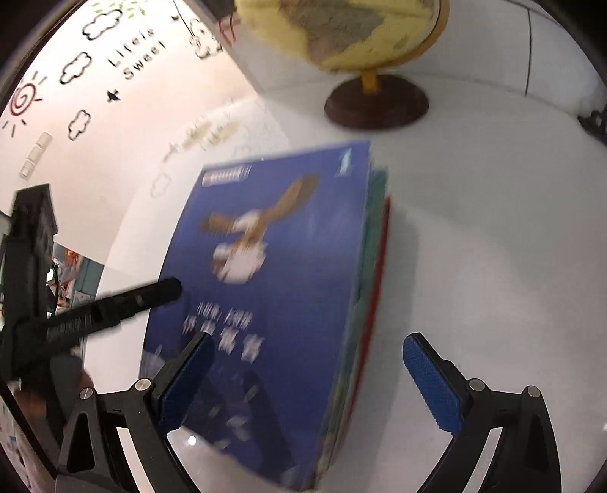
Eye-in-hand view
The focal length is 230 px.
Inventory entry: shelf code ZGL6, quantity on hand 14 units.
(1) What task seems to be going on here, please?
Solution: The gripper seems to be getting ready to pick up or move a book from a white surface.
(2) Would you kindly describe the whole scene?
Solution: A blue book with a bird on its cover lies on a white surface, with what look like other books or covers beneath it. A globe on a dark round base stands behind it, and the wall to the left has drawings of clouds and a sun. Black gripper fingers with blue pads reach in from the bottom of the view.
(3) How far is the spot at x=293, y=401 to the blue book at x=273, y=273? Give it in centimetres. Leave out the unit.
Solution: 7.7
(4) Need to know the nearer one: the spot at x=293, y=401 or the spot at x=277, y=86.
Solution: spot at x=293, y=401
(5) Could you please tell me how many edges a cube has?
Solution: A cube has twelve edges.
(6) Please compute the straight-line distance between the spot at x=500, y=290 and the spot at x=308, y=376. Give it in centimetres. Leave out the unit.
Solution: 15.6
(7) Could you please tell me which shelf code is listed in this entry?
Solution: The shelf code listed is ZGL6.
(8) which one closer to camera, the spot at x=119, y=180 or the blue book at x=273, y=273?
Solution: blue book at x=273, y=273
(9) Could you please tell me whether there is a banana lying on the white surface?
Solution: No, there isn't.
